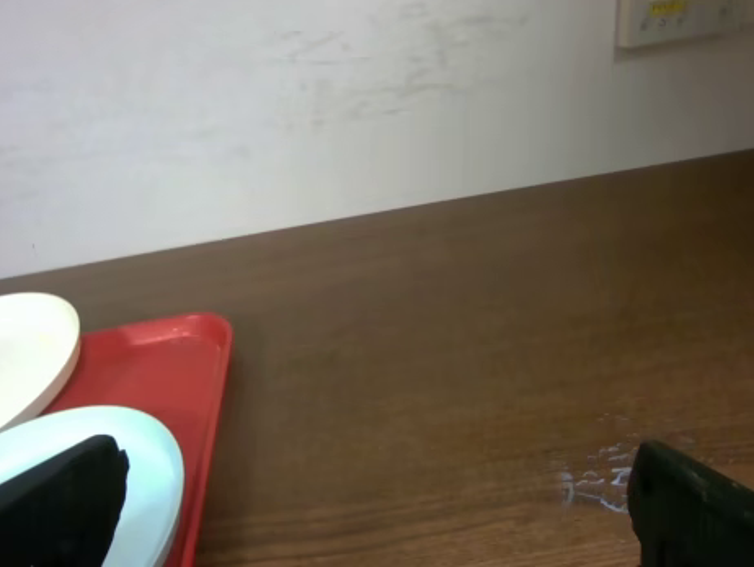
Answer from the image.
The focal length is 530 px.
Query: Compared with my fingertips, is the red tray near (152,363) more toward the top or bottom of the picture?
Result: The red tray near (152,363) is nearer the top of the picture than the fingertips.
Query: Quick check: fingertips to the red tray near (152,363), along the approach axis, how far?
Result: The forward distance from the fingertips along the approach axis to the red tray is 0.281m.
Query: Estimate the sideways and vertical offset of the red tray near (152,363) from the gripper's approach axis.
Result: Aligning the claw with the red tray near (152,363) in the gripper frame takes 0.179m to the left and 0.172m down.
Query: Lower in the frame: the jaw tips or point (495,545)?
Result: Point (495,545) is lower in the frame.
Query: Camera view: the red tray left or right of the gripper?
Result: In the photo, the red tray is found to the left of the gripper.
